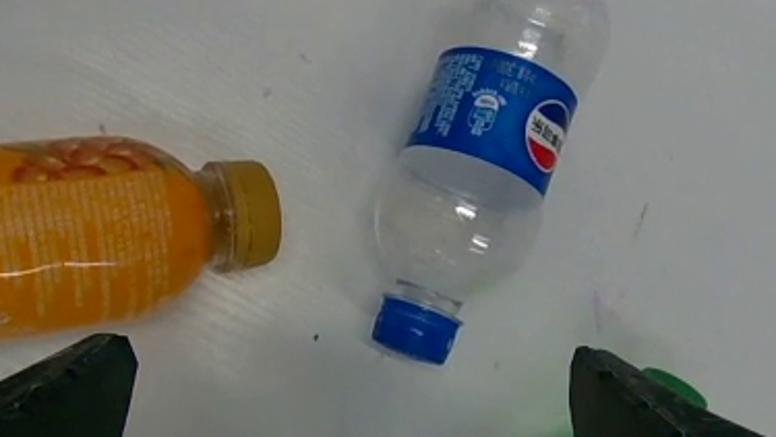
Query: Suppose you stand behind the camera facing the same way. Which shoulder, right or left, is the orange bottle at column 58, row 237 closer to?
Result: left
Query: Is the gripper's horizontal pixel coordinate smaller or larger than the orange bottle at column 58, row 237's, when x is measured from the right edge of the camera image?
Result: smaller
